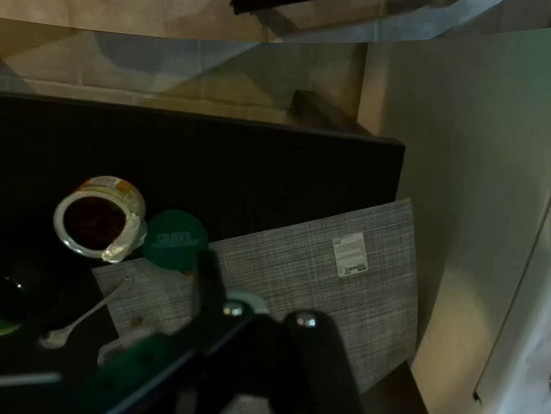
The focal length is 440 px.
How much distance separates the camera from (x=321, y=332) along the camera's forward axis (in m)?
0.093

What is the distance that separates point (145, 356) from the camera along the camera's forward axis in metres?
0.095

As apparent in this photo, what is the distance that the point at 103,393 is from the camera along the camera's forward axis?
0.279 ft

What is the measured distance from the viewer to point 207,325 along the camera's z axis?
112 mm

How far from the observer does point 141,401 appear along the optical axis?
3.24 inches

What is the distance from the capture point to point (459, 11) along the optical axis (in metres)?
1.083

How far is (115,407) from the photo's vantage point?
81 mm
